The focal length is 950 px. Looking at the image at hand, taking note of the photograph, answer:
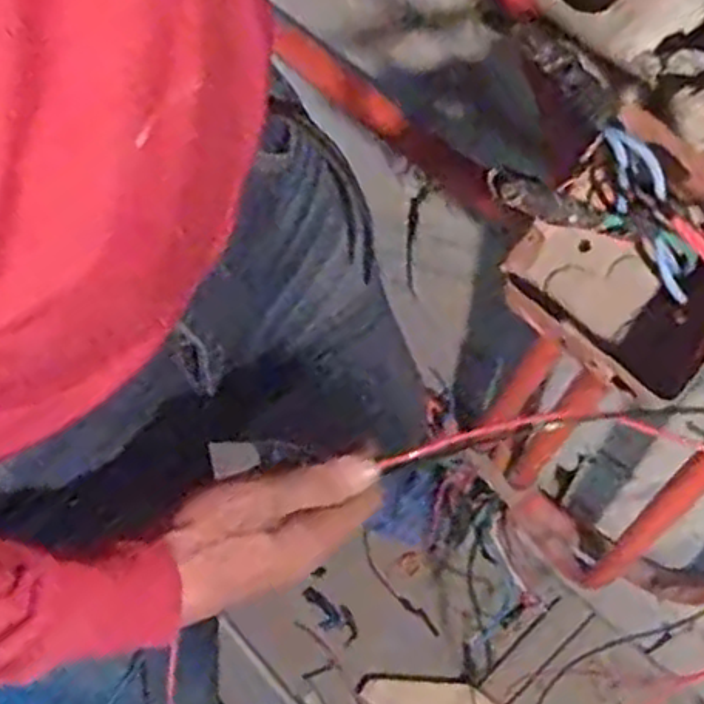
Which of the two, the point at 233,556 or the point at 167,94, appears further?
the point at 233,556

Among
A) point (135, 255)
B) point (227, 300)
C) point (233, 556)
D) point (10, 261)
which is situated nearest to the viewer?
point (10, 261)

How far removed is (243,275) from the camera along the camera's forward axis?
0.57 meters

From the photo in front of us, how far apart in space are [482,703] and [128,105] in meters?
1.08

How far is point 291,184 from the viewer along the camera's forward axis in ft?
1.95

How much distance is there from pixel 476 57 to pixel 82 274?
1.197 feet

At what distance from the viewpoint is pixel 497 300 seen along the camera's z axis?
32.34 inches

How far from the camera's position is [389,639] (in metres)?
1.27

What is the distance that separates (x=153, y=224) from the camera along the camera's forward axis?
374mm

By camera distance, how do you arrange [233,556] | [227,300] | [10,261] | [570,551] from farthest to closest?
[570,551]
[227,300]
[233,556]
[10,261]

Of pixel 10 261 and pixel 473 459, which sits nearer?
pixel 10 261

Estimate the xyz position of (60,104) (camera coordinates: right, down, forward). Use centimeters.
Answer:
(-8.9, -7.5, 30.5)

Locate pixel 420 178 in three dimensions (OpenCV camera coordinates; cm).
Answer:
(5.9, -14.5, 82.1)

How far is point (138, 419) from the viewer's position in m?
0.56

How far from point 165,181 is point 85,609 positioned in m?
0.20

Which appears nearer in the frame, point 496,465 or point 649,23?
point 649,23

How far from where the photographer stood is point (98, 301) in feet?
1.23

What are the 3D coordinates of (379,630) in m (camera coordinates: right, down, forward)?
(0.037, 0.386, 1.276)

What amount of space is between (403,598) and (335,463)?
84.8cm

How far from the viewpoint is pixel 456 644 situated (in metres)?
1.26

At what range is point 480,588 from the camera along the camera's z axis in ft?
4.24

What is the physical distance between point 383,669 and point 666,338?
3.013 ft

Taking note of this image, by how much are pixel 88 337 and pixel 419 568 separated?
3.248 ft
